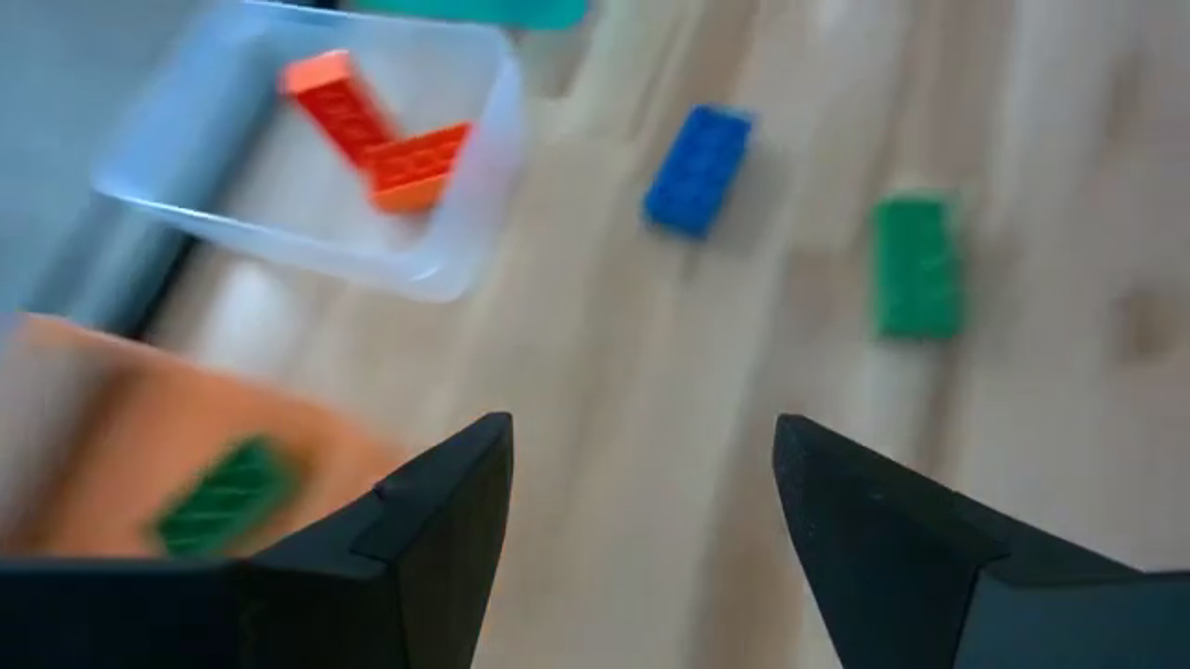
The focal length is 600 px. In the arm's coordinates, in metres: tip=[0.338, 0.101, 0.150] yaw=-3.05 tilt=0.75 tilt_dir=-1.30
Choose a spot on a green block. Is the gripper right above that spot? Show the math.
Green block: pixel (919, 270)
Where the gripper would land: (689, 523)
Gap right in the picture ≈ 0.105 m
Gap up in the picture ≈ 0.100 m
Picture right, in the arm's axes = (cos(yaw), sin(yaw)) = (cos(-3.05), sin(-3.05)) = (-0.996, -0.091)
Picture up, in the arm's axes = (-sin(yaw), cos(yaw)) = (0.091, -0.996)
Move = gap right · picture right + gap up · picture up = 0.105 · (-0.996, -0.091) + 0.100 · (0.091, -0.996) = (-0.095, -0.109) m
New position = tip + move = (0.338, 0.101) + (-0.095, -0.109) = (0.243, -0.008) m
Distance to move = √((-0.095)² + (-0.109)²) = 0.145 m
Lined up (within 0.02 m)? 0.145 ≥ 0.02, so no
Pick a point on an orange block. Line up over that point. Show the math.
Orange block: pixel (324, 84)
Where the gripper would land: (689, 523)
Gap right in the picture ≈ -0.160 m
Gap up in the picture ≈ 0.201 m
Picture right, in the arm's axes = (cos(yaw), sin(yaw)) = (cos(-3.05), sin(-3.05)) = (-0.996, -0.091)
Picture up, in the arm's axes = (-sin(yaw), cos(yaw)) = (0.091, -0.996)
Move = gap right · picture right + gap up · picture up = -0.160 · (-0.996, -0.091) + 0.201 · (0.091, -0.996) = (0.178, -0.186) m
New position = tip + move = (0.338, 0.101) + (0.178, -0.186) = (0.516, -0.085) m
Distance to move = √(0.178² + (-0.186)²) = 0.257 m
Lined up before the move (within 0.02 m)? 0.257 ≥ 0.02, so no
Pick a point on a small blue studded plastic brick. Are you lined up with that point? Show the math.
Small blue studded plastic brick: pixel (688, 194)
Where the gripper would land: (689, 523)
Gap right in the picture ≈ 0.010 m
Gap up in the picture ≈ 0.148 m
Picture right, in the arm's axes = (cos(yaw), sin(yaw)) = (cos(-3.05), sin(-3.05)) = (-0.996, -0.091)
Picture up, in the arm's axes = (-sin(yaw), cos(yaw)) = (0.091, -0.996)
Move = gap right · picture right + gap up · picture up = 0.010 · (-0.996, -0.091) + 0.148 · (0.091, -0.996) = (0.004, -0.148) m
New position = tip + move = (0.338, 0.101) + (0.004, -0.148) = (0.342, -0.047) m
Distance to move = √(0.004² + (-0.148)²) = 0.148 m
Lined up (within 0.02 m)? 0.148 ≥ 0.02, so no
